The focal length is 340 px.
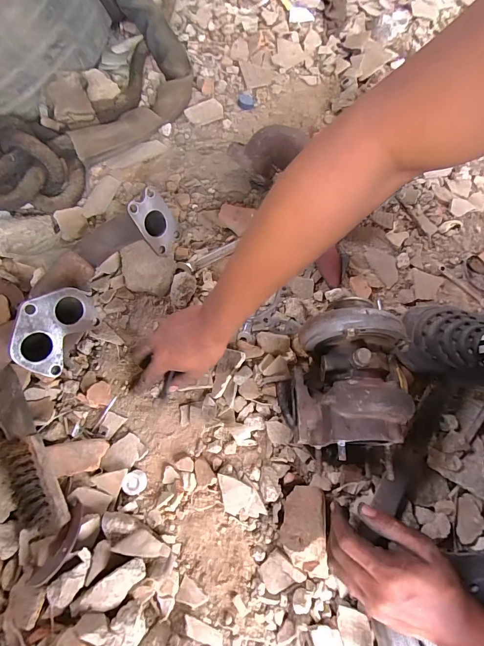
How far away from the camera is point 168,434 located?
477 mm

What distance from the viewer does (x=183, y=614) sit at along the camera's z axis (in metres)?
0.414

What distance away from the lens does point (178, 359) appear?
0.429 metres

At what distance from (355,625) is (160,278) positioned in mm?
502

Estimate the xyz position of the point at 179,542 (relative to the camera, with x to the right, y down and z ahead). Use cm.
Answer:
(-8.1, 28.2, 43.9)

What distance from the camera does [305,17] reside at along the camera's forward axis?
0.803m

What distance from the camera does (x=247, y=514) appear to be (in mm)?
441

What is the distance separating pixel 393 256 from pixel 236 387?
13.61 inches

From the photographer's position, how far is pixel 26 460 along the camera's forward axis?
40.4cm

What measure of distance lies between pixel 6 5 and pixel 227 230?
0.449 m

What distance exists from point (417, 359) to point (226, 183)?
1.405 ft

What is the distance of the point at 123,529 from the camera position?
1.353 feet

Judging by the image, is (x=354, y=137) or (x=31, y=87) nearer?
(x=354, y=137)

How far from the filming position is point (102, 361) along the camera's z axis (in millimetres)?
505

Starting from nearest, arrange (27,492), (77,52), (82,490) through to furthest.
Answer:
(27,492) → (82,490) → (77,52)

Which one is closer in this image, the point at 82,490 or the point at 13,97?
the point at 82,490

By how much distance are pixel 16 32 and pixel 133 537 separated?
2.399ft

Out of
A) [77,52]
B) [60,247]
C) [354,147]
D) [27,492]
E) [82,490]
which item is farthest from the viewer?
[77,52]

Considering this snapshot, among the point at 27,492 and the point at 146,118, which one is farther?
the point at 146,118

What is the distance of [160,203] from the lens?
1.569 feet

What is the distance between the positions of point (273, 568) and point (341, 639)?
0.099 m

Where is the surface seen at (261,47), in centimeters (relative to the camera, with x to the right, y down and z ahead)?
(4.3, -60.1, 74.7)

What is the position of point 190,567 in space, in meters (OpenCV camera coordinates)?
(-0.065, 0.308, 0.430)
